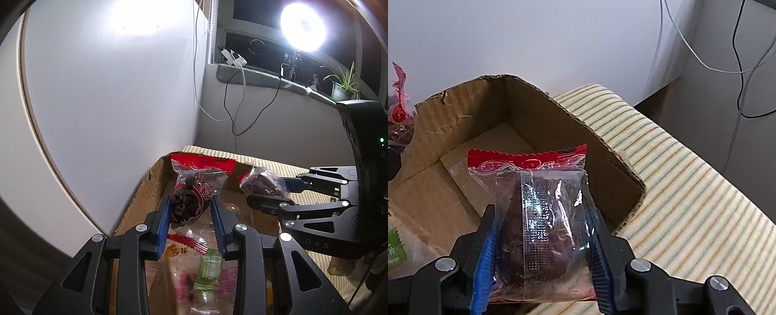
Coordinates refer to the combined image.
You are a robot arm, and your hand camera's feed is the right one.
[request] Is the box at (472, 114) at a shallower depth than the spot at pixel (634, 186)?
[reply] Nope
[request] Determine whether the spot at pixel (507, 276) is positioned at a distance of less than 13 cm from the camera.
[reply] Yep
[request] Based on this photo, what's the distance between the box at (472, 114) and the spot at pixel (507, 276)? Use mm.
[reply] Looks like 177 mm.
